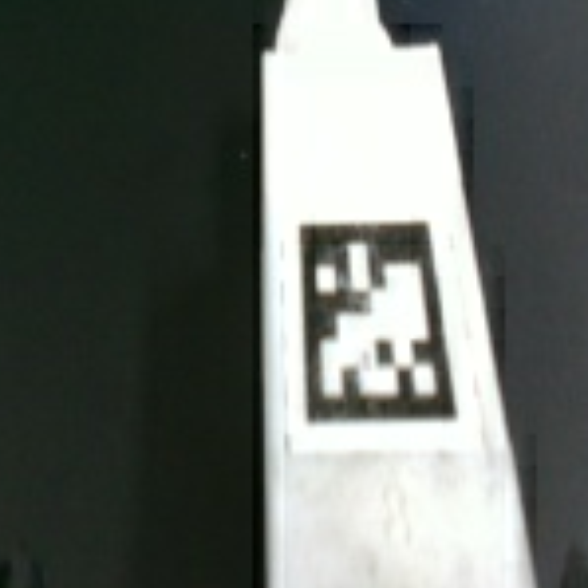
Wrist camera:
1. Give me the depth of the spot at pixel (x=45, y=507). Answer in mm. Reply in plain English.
From the viewpoint of this photo, the spot at pixel (x=45, y=507) is 107mm away.
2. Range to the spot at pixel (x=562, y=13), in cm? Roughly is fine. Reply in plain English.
From where the picture was taken, the spot at pixel (x=562, y=13) is about 16cm away.
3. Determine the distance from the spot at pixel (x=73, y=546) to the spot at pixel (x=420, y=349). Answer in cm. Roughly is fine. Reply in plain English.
The distance from the spot at pixel (x=73, y=546) to the spot at pixel (x=420, y=349) is 6cm.
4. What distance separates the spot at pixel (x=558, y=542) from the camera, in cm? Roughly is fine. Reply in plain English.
The camera is separated from the spot at pixel (x=558, y=542) by 11cm.
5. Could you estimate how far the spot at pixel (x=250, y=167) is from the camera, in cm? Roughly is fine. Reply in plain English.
The depth of the spot at pixel (x=250, y=167) is 14cm.
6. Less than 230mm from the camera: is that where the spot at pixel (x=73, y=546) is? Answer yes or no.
Yes
